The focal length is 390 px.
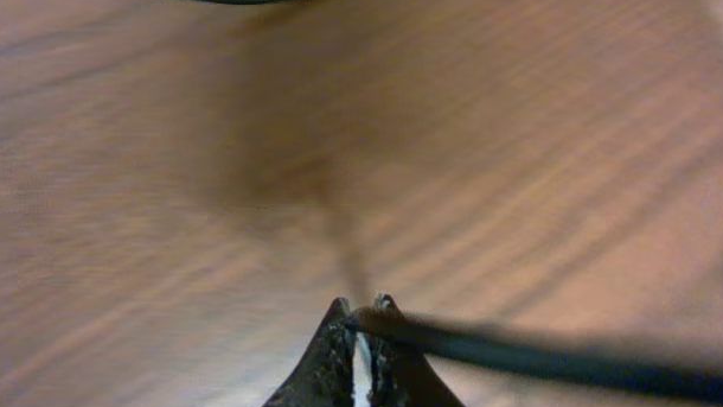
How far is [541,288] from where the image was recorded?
0.156 meters

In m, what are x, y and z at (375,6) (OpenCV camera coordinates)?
(0.005, -0.075, 0.144)

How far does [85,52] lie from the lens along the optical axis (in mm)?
131

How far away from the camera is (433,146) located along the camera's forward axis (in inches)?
5.86

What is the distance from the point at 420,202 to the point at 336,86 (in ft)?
0.178

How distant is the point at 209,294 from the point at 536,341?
129 mm

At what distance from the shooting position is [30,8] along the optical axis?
128mm

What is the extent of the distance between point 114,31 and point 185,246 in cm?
8.0

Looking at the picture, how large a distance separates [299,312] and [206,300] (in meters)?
0.034

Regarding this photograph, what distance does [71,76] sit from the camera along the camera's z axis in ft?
0.427

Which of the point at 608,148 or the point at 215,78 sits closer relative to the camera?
the point at 215,78

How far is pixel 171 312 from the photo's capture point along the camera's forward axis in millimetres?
137

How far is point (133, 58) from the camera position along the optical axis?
0.133 metres

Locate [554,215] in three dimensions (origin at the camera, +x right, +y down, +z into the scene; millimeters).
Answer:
(78, 5, 156)

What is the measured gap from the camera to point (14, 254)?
0.129 meters

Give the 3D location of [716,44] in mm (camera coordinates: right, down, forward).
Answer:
(152, -68, 164)

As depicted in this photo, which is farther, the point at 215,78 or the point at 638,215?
the point at 638,215

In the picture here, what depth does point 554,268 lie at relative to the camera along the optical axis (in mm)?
157

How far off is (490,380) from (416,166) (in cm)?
9.0

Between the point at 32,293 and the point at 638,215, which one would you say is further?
the point at 638,215
